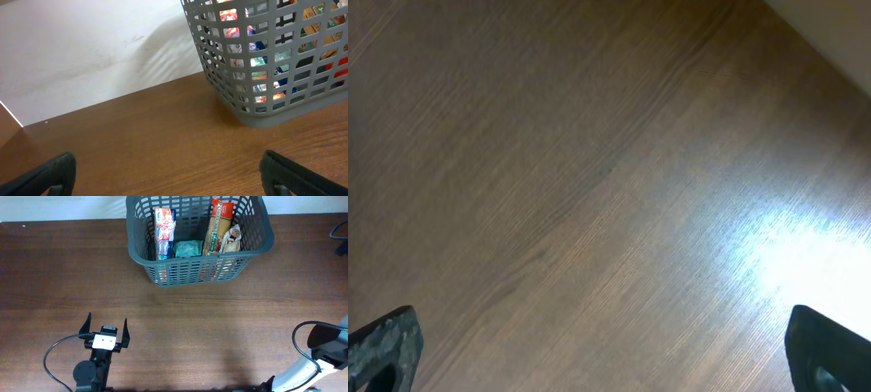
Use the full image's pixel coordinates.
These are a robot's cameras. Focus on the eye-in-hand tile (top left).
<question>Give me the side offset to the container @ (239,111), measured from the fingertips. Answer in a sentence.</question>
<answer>Lining my fingers up with the container @ (239,111) takes a sideways move of 12.1cm to the right.</answer>
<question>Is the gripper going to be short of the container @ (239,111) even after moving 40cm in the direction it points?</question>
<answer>nope</answer>
